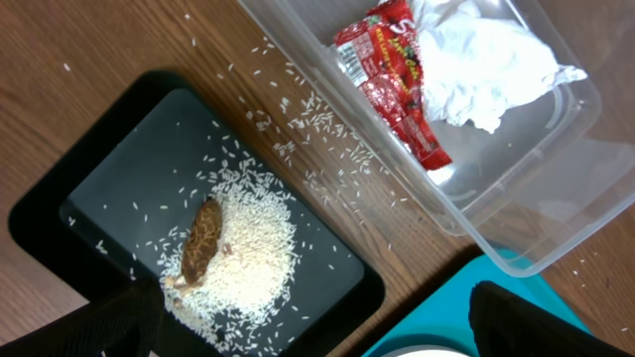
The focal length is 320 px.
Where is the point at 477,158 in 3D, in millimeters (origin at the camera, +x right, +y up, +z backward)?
(152, 21, -307)

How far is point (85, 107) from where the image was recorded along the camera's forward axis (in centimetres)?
27.3

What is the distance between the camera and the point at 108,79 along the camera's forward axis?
27.1 cm

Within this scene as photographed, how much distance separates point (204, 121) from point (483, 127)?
239mm

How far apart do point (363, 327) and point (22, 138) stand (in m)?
0.358

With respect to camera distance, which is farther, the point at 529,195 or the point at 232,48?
the point at 529,195

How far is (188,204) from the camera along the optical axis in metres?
0.291

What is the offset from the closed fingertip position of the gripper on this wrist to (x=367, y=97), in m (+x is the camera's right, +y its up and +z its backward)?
(0.040, 0.099, -0.162)

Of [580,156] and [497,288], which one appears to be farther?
[580,156]

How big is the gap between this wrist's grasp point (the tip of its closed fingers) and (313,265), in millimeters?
221

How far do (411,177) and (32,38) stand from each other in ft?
1.121

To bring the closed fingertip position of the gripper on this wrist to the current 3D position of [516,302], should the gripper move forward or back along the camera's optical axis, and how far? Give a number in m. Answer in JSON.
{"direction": "back", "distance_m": 0.019}

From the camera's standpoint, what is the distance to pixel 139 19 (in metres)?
0.265

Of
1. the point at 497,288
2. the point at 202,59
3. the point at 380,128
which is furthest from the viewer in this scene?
the point at 202,59

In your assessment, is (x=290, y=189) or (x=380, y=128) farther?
(x=290, y=189)

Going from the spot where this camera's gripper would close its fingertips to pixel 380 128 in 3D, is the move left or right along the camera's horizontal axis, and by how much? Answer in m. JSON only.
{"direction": "right", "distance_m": 0.041}

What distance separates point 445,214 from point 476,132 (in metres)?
0.083

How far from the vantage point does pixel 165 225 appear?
0.293m

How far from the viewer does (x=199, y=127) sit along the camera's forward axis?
11.08 inches

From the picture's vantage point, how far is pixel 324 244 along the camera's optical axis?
1.014 feet

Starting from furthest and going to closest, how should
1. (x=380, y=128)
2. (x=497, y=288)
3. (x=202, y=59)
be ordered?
1. (x=202, y=59)
2. (x=380, y=128)
3. (x=497, y=288)

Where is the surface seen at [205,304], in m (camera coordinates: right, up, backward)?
(-0.108, -0.121, -0.309)

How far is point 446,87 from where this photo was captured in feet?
0.829

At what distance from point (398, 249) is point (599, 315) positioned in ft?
0.801

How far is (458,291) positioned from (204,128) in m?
0.295

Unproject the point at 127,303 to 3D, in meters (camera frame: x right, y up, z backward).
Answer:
(-0.046, -0.030, -0.077)

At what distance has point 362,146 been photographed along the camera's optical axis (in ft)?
0.979
